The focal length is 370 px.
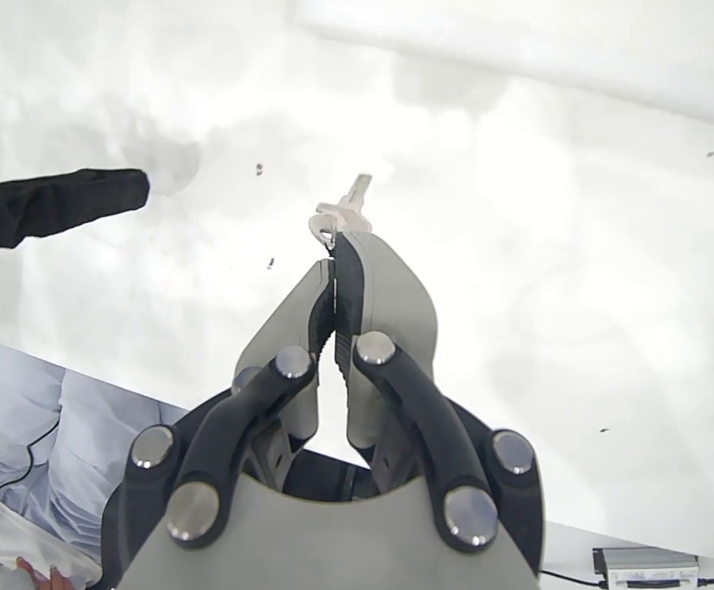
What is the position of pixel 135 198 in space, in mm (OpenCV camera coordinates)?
(-177, -75, 276)

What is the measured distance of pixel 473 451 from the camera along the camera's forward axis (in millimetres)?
70

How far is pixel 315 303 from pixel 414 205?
190 millimetres

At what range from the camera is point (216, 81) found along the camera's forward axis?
0.27m

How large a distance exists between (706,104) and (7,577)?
1106 millimetres

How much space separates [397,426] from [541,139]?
231 millimetres

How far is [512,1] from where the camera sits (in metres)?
0.18

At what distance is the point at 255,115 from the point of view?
10.76 inches

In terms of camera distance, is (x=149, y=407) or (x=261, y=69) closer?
(x=261, y=69)

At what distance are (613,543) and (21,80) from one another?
1.69m

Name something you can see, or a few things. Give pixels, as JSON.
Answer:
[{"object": "key", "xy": [345, 213]}]

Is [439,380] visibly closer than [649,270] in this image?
No

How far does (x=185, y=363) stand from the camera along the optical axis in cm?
41.0

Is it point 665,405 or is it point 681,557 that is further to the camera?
point 681,557

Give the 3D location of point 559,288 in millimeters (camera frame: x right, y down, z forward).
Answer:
(149, -4, 275)

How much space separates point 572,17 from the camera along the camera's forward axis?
0.18 meters

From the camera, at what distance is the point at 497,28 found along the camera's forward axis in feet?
0.61

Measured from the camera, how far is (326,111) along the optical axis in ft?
0.85
